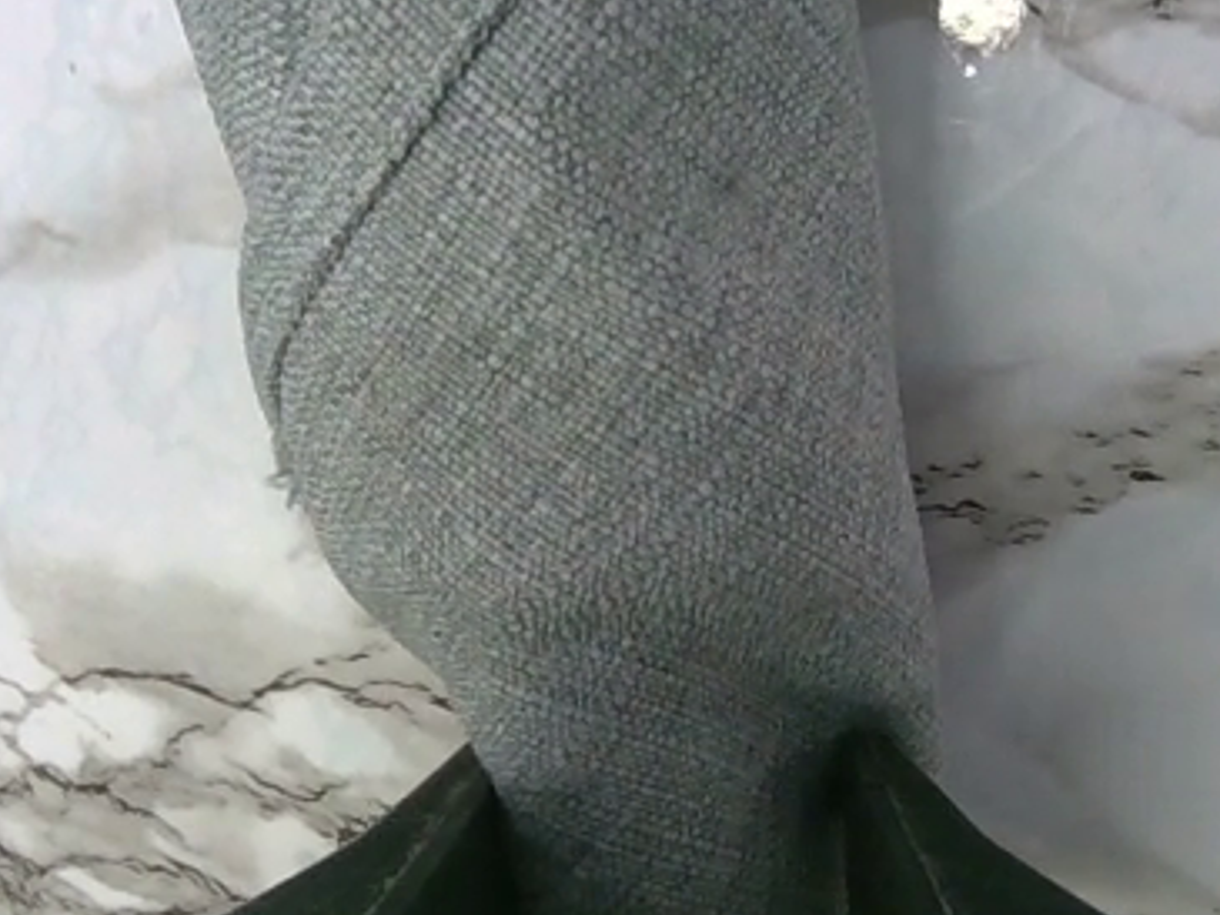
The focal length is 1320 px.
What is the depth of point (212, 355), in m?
0.168
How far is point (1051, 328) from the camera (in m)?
0.129
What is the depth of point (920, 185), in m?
0.128
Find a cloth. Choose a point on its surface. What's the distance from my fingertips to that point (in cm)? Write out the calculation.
Where the fingertips would meet: pixel (684, 765), depth ≈ 14.9 cm
Cloth: pixel (523, 31), depth ≈ 10.3 cm
Ahead = object depth - fingertip depth = 10.3 - 14.9 = -4.6 cm
Right of the fingertips ≈ -1.1 cm
Down from the fingertips ≈ -6.4 cm
Straight-line distance = sqrt(ahead^2 + right^2 + down^2) = sqrt((-4.6)^2 + (-1.1)^2 + (-6.4)^2) = 8.0 cm
